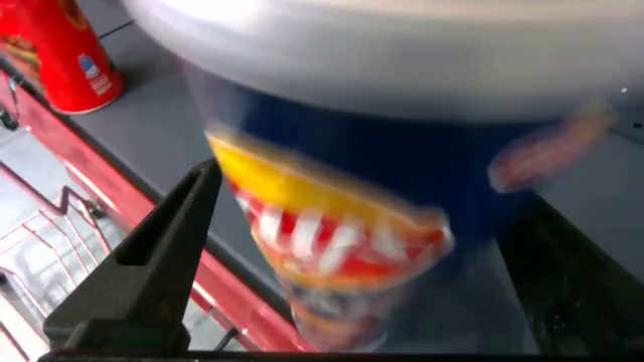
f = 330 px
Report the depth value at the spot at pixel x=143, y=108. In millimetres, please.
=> The z-distance from the camera to the spot at pixel x=143, y=108 is 305 mm.
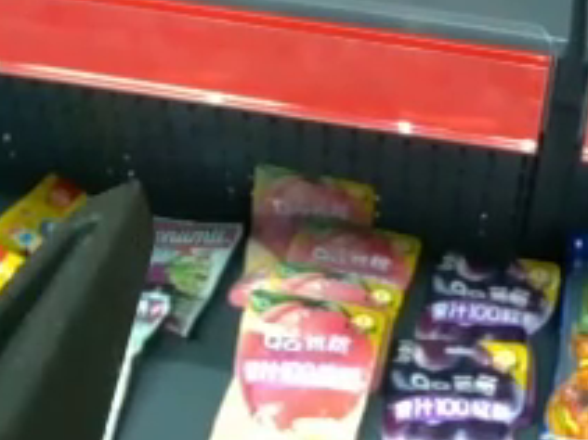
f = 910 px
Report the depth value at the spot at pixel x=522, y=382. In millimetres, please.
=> The z-distance from the camera to the spot at pixel x=522, y=382 is 699 mm.
